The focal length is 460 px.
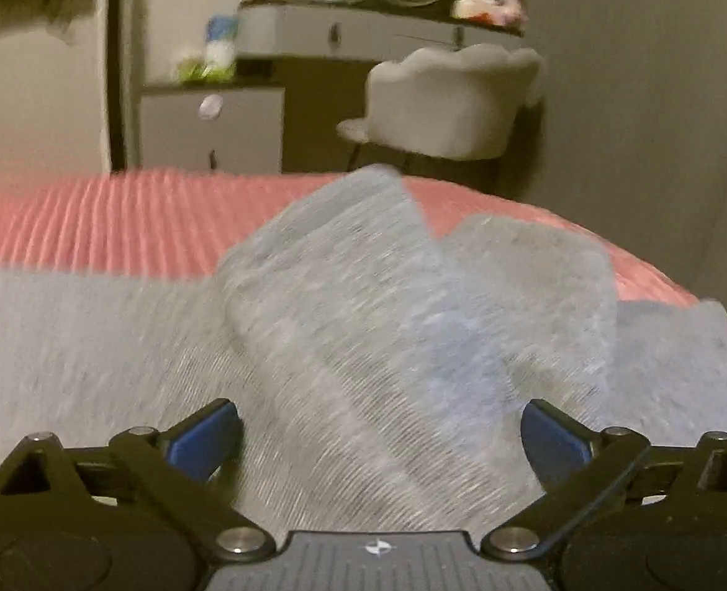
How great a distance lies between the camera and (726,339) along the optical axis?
0.263 meters

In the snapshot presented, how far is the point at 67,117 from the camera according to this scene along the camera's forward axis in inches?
51.55

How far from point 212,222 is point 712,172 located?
97.4cm

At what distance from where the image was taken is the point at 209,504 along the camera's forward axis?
0.065 metres

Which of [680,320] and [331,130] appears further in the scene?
[331,130]

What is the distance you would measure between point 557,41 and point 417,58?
19.76 inches

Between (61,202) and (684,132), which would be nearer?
(61,202)

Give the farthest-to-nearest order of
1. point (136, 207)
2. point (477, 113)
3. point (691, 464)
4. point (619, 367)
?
1. point (477, 113)
2. point (136, 207)
3. point (619, 367)
4. point (691, 464)

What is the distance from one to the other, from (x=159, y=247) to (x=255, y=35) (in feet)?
3.506

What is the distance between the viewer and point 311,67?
3.851ft

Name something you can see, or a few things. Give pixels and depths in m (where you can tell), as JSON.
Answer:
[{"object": "sweatpants", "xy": [372, 310]}, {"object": "white chair", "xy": [446, 105], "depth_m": 1.059}]

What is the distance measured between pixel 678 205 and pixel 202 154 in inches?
47.06

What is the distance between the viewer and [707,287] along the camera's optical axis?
811mm

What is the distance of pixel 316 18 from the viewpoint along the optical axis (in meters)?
1.085

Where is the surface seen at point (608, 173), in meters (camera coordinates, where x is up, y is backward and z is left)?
(0.318, -1.061, -0.631)

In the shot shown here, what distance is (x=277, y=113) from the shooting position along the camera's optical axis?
1.179 meters

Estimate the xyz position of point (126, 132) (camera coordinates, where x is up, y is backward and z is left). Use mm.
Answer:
(494, -1227, 721)

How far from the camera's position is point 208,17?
1.257 m
